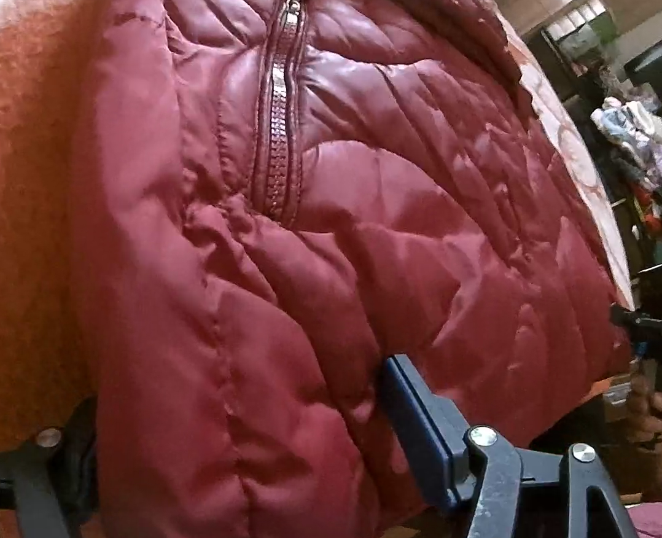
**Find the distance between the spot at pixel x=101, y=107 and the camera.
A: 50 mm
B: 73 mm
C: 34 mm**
B

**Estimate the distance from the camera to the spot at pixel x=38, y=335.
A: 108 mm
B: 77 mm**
B

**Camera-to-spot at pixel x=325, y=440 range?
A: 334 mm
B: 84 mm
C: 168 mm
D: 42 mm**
B

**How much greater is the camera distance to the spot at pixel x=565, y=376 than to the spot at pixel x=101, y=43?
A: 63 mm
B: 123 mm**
B

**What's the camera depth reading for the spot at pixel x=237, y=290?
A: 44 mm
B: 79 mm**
B

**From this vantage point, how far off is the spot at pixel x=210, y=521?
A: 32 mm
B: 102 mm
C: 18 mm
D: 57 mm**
D

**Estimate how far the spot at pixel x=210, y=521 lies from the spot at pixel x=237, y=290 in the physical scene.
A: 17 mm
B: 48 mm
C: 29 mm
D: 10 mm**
B

